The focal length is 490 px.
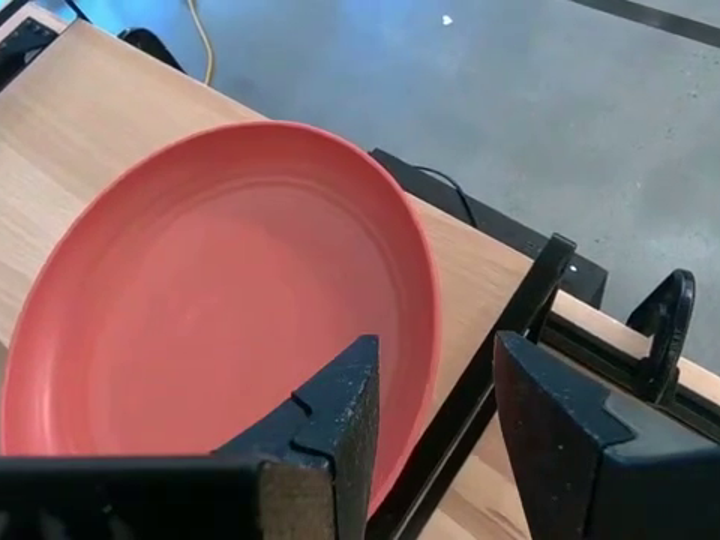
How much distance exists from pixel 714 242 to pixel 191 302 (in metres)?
1.374

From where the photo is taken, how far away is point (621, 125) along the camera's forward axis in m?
1.362

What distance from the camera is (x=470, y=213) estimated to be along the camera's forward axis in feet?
2.683

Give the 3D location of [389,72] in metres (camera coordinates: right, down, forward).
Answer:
(0.102, -0.667, 1.641)

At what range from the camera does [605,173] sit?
1321 millimetres

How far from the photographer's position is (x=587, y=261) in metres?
0.749

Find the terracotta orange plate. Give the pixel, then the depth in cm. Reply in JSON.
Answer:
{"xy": [216, 300], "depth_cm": 22.8}

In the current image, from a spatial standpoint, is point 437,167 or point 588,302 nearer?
point 588,302

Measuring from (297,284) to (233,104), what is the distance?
6.32 inches

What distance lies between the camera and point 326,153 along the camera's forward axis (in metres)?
0.214

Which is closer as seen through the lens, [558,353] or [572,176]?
[558,353]

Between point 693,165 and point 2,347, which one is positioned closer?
point 2,347

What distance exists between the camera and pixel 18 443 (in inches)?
8.01

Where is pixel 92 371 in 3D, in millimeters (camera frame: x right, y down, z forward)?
(-121, 46, 228)

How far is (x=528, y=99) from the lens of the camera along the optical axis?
4.817 ft

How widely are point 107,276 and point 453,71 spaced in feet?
5.096

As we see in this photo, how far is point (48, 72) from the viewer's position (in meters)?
0.373

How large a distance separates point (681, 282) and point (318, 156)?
26.0cm
